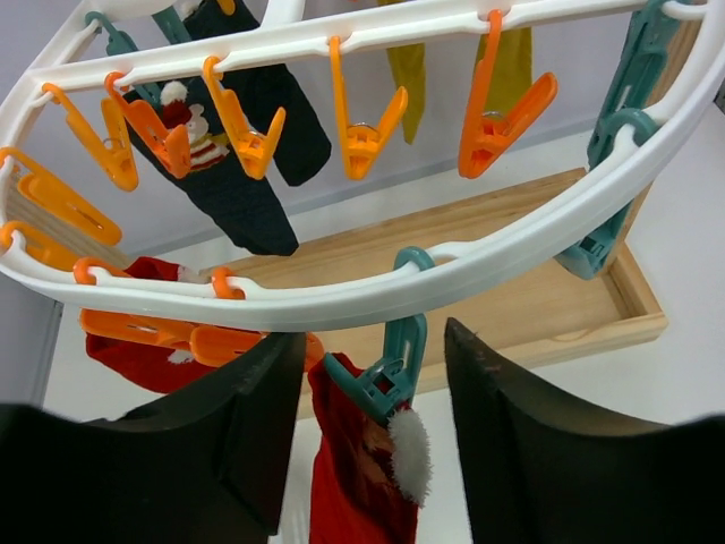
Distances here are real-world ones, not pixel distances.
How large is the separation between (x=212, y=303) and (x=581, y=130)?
0.73 metres

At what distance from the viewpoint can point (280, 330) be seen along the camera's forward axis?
0.428 feet

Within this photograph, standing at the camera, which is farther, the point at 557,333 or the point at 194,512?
the point at 557,333

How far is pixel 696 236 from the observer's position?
1.868 feet

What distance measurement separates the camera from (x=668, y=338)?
517mm

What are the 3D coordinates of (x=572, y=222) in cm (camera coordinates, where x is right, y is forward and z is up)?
(5.3, 11.4, 1.3)

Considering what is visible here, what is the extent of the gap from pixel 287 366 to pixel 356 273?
535mm

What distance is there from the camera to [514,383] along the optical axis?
9.1 centimetres

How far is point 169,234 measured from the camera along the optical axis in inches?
30.52

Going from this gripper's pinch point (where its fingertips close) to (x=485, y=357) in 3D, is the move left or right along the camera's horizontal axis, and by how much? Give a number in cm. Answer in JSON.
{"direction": "right", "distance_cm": 2.8}

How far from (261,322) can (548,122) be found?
70.8 centimetres

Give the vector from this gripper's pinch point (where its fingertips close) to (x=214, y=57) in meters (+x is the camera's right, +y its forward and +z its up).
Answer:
(-0.071, 0.052, 0.118)

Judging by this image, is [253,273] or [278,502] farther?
[253,273]

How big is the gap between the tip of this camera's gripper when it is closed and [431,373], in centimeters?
38.3

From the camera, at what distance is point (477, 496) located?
0.10 m

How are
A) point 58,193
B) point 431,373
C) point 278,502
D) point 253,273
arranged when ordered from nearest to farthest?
point 278,502, point 58,193, point 431,373, point 253,273

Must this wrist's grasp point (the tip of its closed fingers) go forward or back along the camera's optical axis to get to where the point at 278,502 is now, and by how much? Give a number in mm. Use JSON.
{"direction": "back", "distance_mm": 37}

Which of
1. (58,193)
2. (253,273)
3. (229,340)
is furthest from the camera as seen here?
(253,273)

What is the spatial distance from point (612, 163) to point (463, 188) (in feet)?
1.95

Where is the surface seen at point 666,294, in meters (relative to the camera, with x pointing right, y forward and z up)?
(0.369, 0.542, -0.027)

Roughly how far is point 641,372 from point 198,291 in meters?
0.53

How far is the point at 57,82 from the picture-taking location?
243 mm

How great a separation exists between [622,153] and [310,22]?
5.29 inches

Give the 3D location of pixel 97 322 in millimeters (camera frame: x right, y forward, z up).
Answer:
(-107, 173, -20)

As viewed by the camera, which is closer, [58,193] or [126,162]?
[58,193]

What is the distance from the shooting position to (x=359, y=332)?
60.9 cm

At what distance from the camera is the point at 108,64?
8.87 inches
